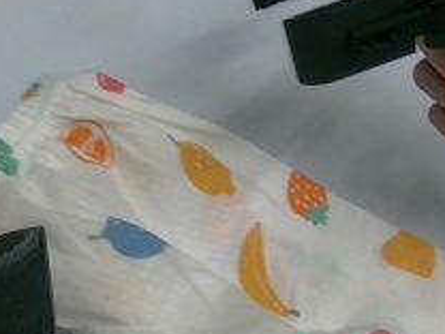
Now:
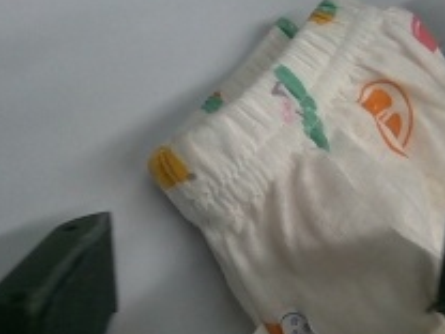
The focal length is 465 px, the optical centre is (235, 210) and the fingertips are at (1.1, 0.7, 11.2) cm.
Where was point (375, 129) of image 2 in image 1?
[69, 153]
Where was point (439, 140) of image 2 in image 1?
[129, 145]
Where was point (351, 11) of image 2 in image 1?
[47, 85]
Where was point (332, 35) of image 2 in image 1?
[35, 104]
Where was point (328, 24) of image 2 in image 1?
[32, 98]
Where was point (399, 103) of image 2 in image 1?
[97, 131]
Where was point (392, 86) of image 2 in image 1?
[88, 122]
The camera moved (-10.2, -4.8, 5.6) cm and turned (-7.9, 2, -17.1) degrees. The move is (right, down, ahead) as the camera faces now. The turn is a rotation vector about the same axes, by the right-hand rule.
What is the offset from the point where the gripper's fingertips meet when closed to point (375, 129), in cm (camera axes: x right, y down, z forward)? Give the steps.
Same point in image 1: (69, 153)
Lens distortion: small
With the camera's turn undone = (69, 153) rotated by (7.9, -2, 17.1) degrees = (80, 34)
Disparity in x = 80 − 375 = -295 px
Pixels from centre = 80 − 235 = -155 px
Depth = (focal length × move right − pixels from centre × move ahead) / disparity = (465 × (-10.2) − (-155) × 5.6) / (-295) = (-4743 − (-868)) / (-295) = -3875 / (-295) = 13.1 cm
Right of the camera = (x − centre x) × depth / focal length = (375 − 235) × 13.1 / 465 = 3.9 cm
Down from the camera = (y − centre y) × depth / focal length = (129 − 210) × 13.1 / 465 = -2.3 cm
From the fingertips = (right, down, depth) − fingertips = (3.9, -2.3, 13.1) − (1.1, 0.7, 11.2) = (2.8, -3.0, 1.9) cm
If I closed now, would that point be between the fingertips? no
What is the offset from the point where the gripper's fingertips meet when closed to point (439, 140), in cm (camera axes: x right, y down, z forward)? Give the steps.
Same point in image 1: (129, 145)
Lens distortion: small
With the camera's turn undone = (129, 145) rotated by (7.9, -2, 17.1) degrees = (143, 46)
Disparity in x = 143 − 439 = -296 px
Pixels from centre = 143 − 235 = -92 px
Depth = (focal length × move right − pixels from centre × move ahead) / disparity = (465 × (-10.2) − (-92) × 5.6) / (-296) = (-4743 − (-515.2)) / (-296) = -4227.8 / (-296) = 14.3 cm
Right of the camera = (x − centre x) × depth / focal length = (439 − 235) × 14.3 / 465 = 6.3 cm
Down from the camera = (y − centre y) × depth / focal length = (140 − 210) × 14.3 / 465 = -2.2 cm
From the fingertips = (right, down, depth) − fingertips = (6.3, -2.2, 14.3) − (1.1, 0.7, 11.2) = (5.2, -2.9, 3.1) cm
If I closed now, would that point be between the fingertips? no
